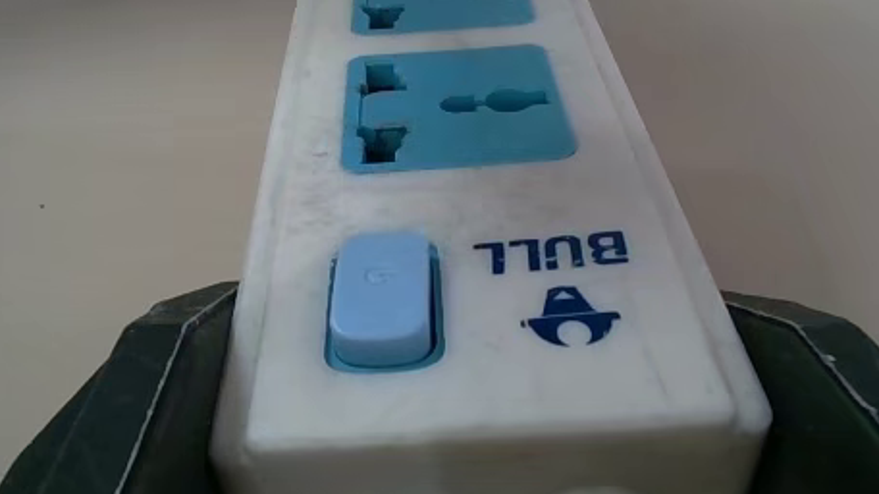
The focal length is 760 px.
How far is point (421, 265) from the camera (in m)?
0.081
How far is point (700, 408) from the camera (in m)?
0.069
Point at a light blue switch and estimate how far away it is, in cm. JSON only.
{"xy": [384, 300], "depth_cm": 7.7}
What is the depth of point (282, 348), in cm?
7.7
